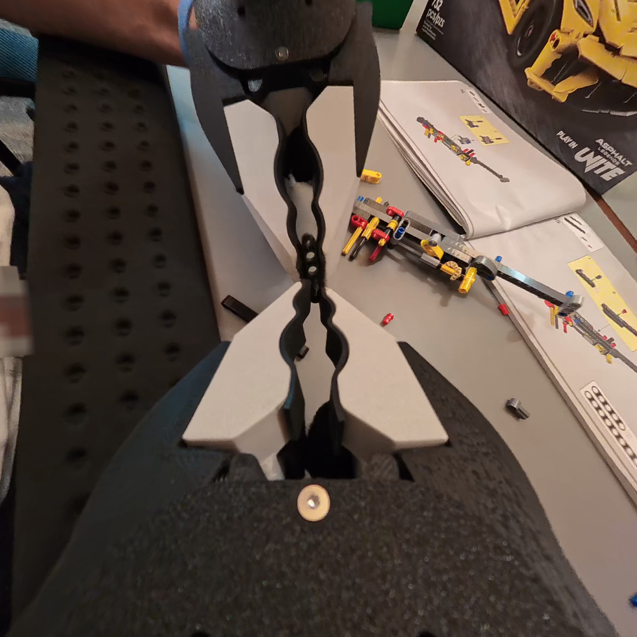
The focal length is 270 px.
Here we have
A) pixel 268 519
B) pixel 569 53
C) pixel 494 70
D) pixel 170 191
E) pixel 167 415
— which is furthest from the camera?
pixel 494 70

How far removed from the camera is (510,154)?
34.1cm

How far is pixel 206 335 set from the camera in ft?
0.558

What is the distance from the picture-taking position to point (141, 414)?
0.142 metres

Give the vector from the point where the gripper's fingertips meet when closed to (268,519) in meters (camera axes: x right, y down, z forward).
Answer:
(-0.008, 0.051, -0.105)

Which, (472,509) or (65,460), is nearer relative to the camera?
(472,509)

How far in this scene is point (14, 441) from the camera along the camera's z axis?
0.168m

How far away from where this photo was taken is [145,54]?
0.230 metres

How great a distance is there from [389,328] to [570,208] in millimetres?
292

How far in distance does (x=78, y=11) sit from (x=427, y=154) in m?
0.331

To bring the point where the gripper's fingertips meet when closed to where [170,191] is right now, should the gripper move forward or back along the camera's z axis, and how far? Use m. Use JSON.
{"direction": "forward", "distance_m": 0.049}

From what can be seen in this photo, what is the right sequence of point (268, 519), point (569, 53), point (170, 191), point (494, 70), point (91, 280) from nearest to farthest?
point (268, 519) < point (91, 280) < point (170, 191) < point (569, 53) < point (494, 70)

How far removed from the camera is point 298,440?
0.172 metres

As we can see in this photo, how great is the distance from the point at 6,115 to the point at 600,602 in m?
1.828

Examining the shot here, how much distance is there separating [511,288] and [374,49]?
0.750 ft

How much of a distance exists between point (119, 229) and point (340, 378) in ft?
0.617

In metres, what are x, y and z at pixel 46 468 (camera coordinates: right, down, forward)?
(-0.128, 0.071, 0.126)

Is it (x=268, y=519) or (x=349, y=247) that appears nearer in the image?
(x=268, y=519)

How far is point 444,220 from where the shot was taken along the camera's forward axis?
0.927 feet

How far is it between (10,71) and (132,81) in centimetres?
14.3

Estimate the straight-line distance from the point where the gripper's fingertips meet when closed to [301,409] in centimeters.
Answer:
7.9

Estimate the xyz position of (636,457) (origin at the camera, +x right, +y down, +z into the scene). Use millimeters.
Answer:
(257, 112, 216)

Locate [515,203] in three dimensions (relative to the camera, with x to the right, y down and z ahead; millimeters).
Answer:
(219, -128, 296)

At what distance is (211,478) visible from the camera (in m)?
0.057

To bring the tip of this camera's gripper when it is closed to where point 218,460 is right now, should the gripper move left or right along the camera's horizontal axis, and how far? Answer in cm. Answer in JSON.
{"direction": "left", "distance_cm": 2.2}

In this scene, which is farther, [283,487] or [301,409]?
[301,409]

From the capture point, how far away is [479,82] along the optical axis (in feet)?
1.319
